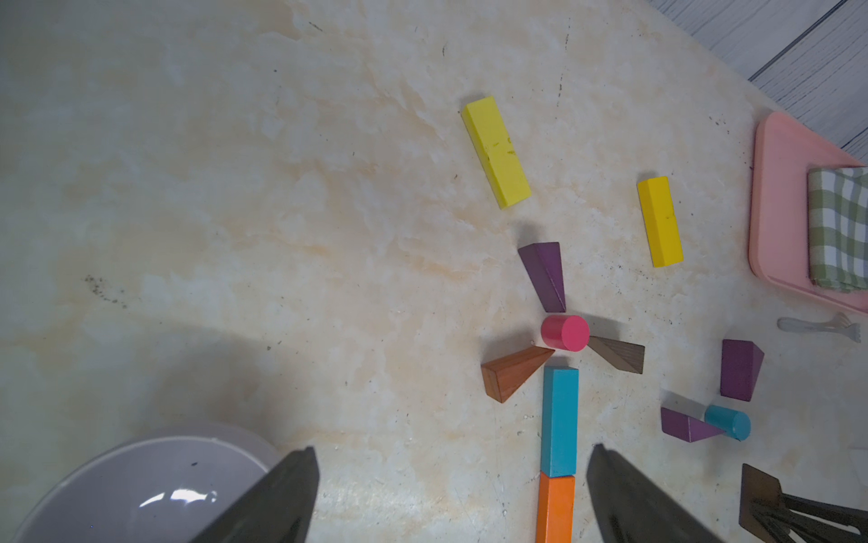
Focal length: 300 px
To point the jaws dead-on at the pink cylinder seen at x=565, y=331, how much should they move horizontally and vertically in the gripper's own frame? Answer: right 10 cm and down 6 cm
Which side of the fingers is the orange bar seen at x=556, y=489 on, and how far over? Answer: right 10 cm
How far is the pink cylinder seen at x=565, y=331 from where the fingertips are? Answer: 20 cm
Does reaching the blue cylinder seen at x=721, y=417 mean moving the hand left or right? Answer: right
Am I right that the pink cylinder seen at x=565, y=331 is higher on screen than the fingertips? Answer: yes
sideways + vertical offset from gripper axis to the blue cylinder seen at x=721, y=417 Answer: right 31 cm and down 18 cm
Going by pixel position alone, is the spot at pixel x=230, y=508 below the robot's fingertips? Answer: yes
